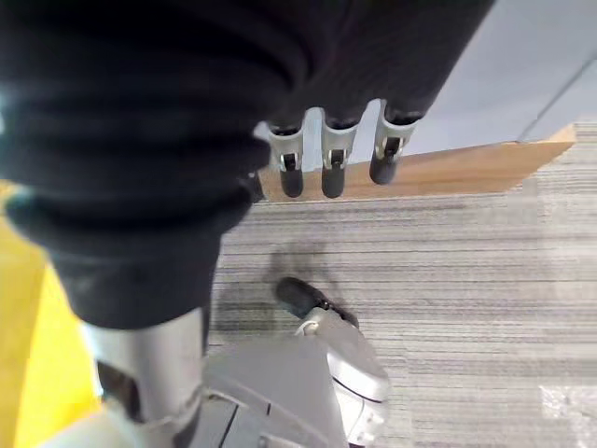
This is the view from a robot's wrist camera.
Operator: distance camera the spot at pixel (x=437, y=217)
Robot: Approximately 575 mm
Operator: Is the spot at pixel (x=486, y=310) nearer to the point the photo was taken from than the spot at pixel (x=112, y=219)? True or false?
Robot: False
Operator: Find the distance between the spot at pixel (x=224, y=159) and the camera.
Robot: Approximately 63 mm
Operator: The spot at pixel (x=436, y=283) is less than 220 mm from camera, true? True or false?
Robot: False
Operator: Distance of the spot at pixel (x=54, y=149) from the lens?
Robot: Approximately 48 mm
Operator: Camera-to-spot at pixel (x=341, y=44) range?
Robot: Approximately 79 mm
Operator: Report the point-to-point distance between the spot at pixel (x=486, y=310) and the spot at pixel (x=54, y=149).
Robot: Approximately 645 mm
